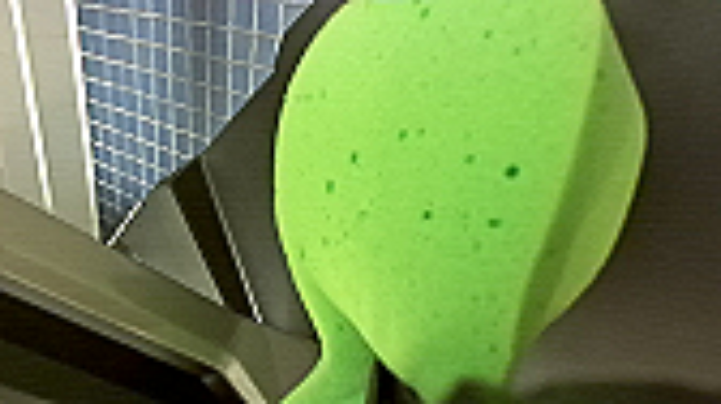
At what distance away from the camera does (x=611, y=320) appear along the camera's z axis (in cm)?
20.0

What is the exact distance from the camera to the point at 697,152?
166mm

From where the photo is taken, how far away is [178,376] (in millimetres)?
209

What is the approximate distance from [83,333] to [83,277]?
0.03 meters

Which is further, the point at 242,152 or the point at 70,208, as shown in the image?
the point at 70,208

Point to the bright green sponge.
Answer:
(452, 195)

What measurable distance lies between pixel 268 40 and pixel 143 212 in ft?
1.11

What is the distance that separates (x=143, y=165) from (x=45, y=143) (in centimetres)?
25.6

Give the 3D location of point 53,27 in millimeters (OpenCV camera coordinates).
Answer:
(-666, -398, 834)

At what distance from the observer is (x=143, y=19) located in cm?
73.4

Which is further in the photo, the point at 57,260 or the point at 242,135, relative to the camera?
the point at 242,135

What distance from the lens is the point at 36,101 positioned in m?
0.84

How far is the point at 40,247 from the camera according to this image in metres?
0.17

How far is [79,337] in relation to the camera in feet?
0.61

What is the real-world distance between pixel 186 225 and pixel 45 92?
2.465 feet

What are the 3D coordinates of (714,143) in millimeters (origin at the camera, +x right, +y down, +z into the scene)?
(160, -27, 163)

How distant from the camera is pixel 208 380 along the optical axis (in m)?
0.21

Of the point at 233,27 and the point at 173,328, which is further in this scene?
the point at 233,27
